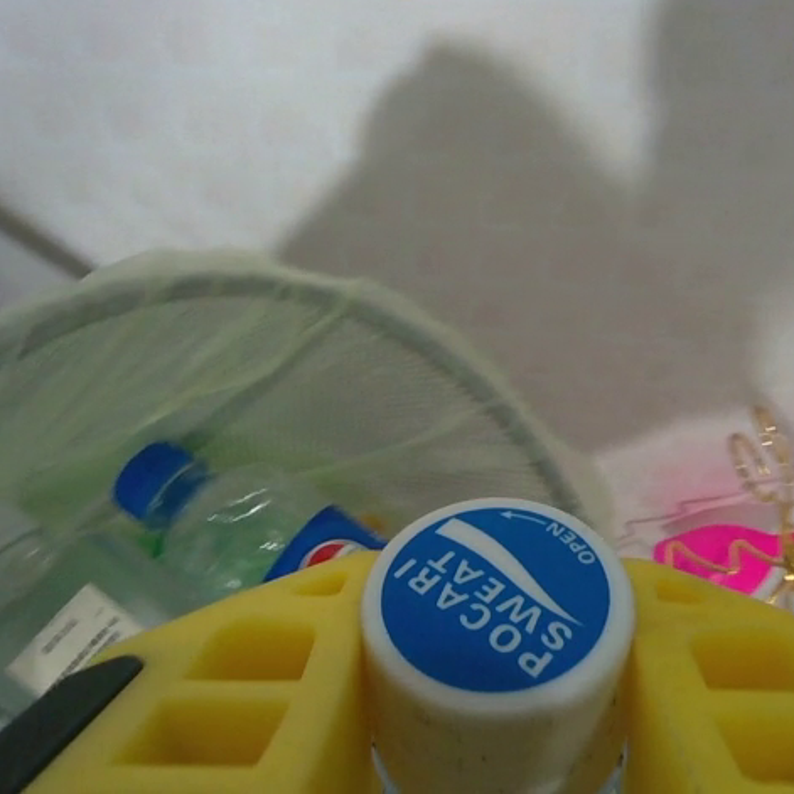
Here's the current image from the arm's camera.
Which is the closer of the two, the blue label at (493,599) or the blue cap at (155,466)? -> the blue label
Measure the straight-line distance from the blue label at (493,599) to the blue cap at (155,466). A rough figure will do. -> 21 cm
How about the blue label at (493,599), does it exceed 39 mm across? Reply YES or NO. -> NO
